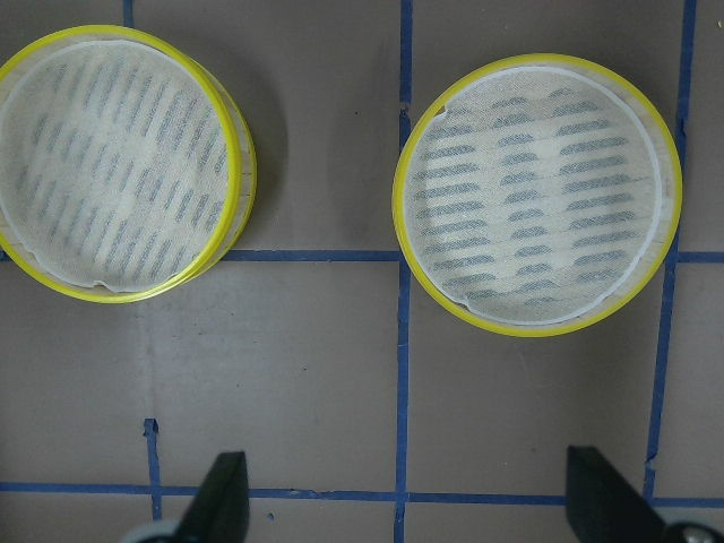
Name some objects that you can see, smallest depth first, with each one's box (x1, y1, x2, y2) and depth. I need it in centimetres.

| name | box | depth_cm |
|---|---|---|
| round yellow-rimmed container | [393, 53, 682, 337] | 44.2 |
| round yellow-rimmed container | [0, 25, 257, 303] | 44.4 |

